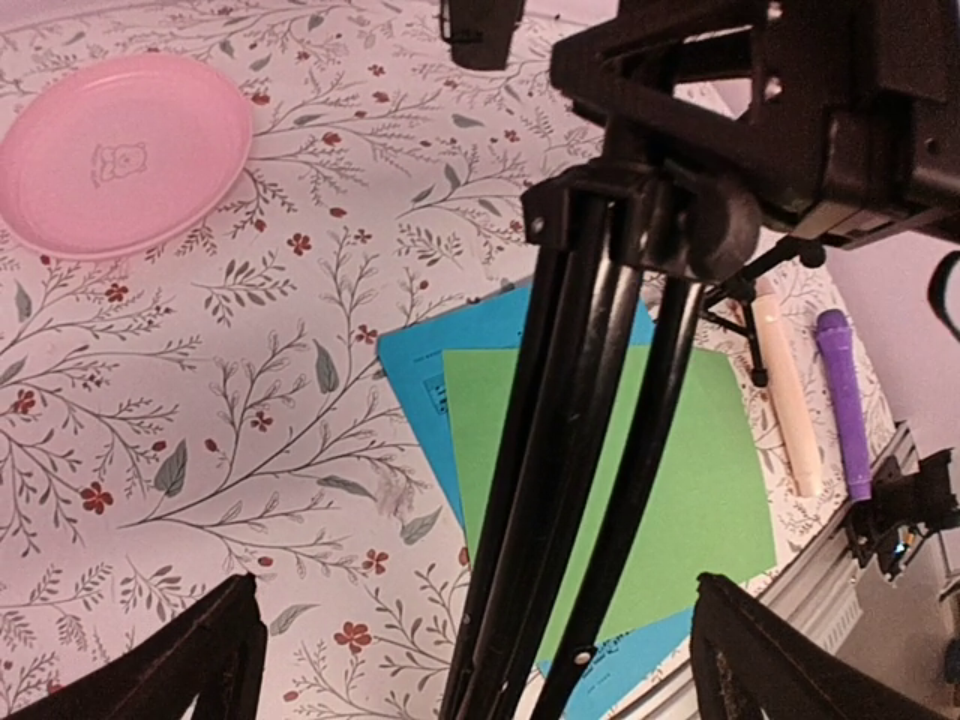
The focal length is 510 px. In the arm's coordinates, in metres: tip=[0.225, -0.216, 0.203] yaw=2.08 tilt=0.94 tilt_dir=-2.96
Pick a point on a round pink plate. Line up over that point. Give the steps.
Round pink plate: at (128, 150)
Going straight down, the gripper lands at: (336, 581)
Error right in the image ≈ -0.193 m
Error up in the image ≈ 0.265 m
Image right, in the arm's axes = (cos(yaw), sin(yaw)) = (cos(2.08), sin(2.08)) = (-0.487, 0.873)
Image up, in the arm's axes = (-sin(yaw), cos(yaw)) = (-0.873, -0.487)
Move = error right × image right + error up × image up = -0.193 × (-0.487, 0.873) + 0.265 × (-0.873, -0.487) = (-0.137, -0.298) m
Target = tip + move = (0.225, -0.216) + (-0.137, -0.298) = (0.088, -0.514) m
Distance to move = √((-0.137)² + (-0.298)²) = 0.328 m
Already lined up (within 0.02 m)? 0.328 ≥ 0.02, so no
